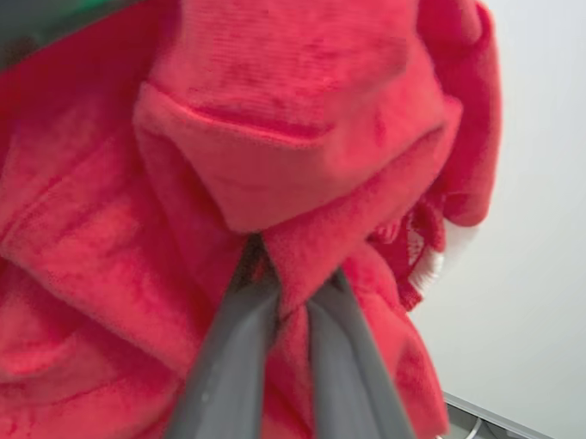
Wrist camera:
Query: What distance is point (567, 252) from the camera at? Give it in centimeters. Digits only.
Result: 55.1
Query: Depth to point (505, 225), please. Give it in centimeters. Digits only.
Result: 58.1
Query: Report the depth value at point (528, 298). Give it in centimeters. Digits only.
Result: 59.7
Query: how far between point (547, 187) and point (569, 231)
Give it in centimeters. Digits only.
Result: 6.5
